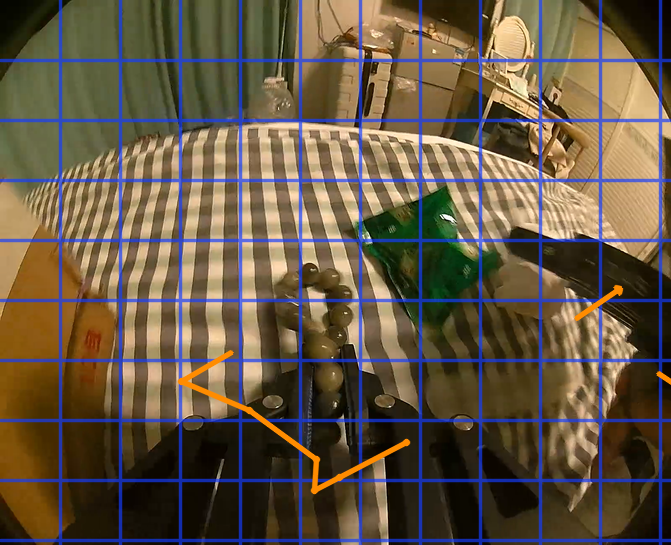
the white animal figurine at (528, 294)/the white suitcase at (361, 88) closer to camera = The white animal figurine
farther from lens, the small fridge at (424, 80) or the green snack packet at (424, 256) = The small fridge
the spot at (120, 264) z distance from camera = 14.8 cm
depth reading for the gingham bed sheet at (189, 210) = 17.3 cm
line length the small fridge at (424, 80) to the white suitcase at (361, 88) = 37.9 cm
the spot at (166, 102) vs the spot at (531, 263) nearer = The spot at (531, 263)
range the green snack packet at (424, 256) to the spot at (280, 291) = 8.9 cm
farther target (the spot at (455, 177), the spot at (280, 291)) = The spot at (455, 177)
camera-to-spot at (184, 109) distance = 129.7 cm
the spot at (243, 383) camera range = 12.3 cm
